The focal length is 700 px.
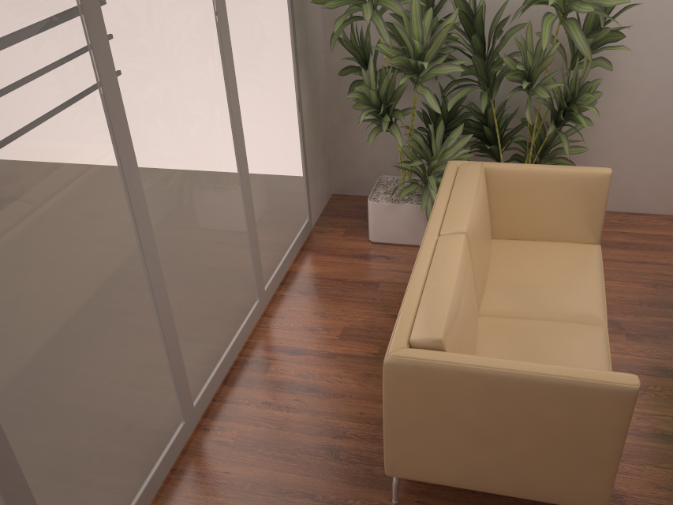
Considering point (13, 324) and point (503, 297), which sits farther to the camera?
point (503, 297)

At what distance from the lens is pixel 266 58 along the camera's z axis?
3.89m

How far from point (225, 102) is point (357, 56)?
1278 mm

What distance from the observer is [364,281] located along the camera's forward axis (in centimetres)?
439

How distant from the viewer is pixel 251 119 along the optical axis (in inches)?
147

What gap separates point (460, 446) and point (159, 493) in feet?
4.44

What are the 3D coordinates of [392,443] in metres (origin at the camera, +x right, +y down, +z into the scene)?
(0.22, 0.75, 2.70)

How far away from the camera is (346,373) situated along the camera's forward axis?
3.63 m

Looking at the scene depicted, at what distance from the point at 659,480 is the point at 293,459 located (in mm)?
1578

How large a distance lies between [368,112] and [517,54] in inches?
35.6

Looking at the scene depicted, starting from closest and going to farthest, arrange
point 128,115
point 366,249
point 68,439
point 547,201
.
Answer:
1. point 68,439
2. point 128,115
3. point 547,201
4. point 366,249

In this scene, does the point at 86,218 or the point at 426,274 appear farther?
the point at 426,274

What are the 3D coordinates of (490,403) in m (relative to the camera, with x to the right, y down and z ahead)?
(0.55, 0.54, 2.47)

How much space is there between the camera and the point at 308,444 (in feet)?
10.5

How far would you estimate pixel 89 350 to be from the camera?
2433 mm

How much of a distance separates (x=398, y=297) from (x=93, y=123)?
7.56ft

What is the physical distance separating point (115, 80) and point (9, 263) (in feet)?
2.64

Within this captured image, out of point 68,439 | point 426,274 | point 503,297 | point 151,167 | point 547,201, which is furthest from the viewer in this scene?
point 547,201

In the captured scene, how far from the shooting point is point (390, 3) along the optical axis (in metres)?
3.93

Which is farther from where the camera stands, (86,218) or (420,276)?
(420,276)

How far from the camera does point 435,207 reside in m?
3.46

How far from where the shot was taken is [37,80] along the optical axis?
209cm

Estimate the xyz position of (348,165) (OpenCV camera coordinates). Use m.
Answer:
(0.09, -0.66, 5.34)
